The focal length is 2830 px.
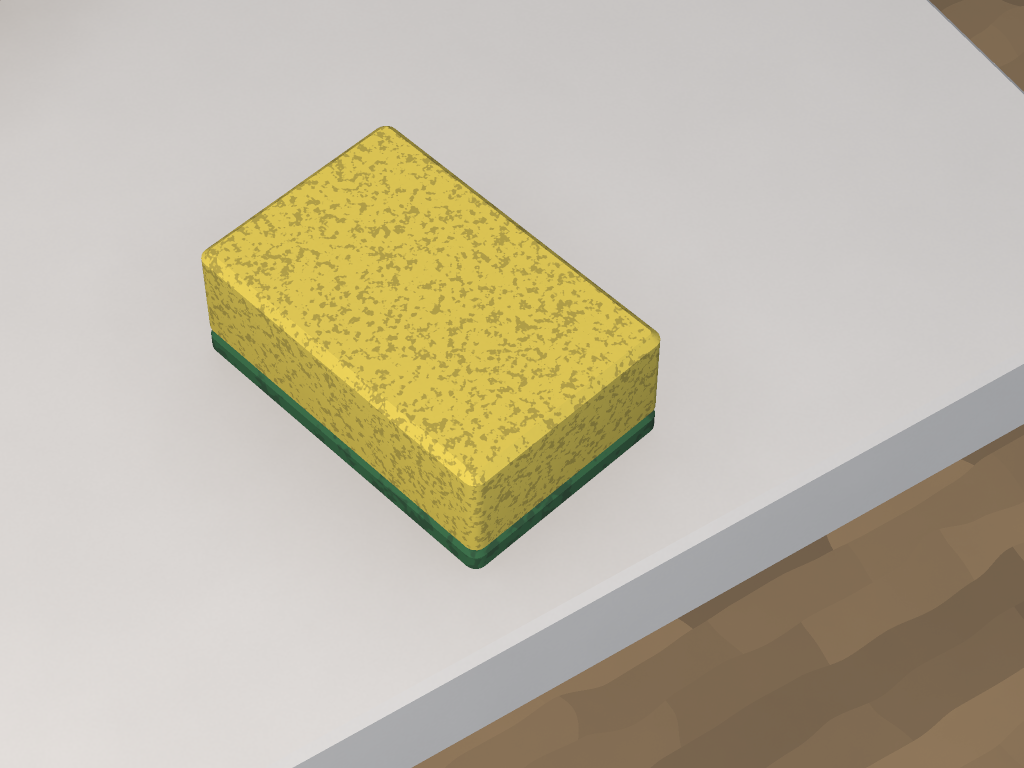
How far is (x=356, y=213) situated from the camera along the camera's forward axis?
1.992 feet

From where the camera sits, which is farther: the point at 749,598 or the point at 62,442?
the point at 749,598

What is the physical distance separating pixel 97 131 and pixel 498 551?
153 mm

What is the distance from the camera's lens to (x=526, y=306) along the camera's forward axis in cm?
59.2

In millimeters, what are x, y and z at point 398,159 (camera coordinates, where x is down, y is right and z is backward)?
(-49, -25, -617)

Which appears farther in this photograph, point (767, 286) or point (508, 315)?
point (767, 286)

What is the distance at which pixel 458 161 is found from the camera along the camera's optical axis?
66.0cm

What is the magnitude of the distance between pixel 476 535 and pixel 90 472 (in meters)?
0.09

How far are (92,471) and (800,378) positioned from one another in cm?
15.5

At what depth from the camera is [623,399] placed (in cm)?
59.2

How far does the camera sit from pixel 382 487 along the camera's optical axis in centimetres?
60.0

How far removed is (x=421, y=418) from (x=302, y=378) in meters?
0.04

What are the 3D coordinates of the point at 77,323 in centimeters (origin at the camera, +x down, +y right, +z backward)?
(-1.3, -9.7, -63.1)

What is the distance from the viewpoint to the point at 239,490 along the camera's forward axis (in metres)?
0.60

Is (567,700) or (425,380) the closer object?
(425,380)

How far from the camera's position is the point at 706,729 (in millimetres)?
1327

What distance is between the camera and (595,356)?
58.4 centimetres

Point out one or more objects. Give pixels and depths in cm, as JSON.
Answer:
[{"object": "sponge", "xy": [432, 343], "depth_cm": 58.6}]
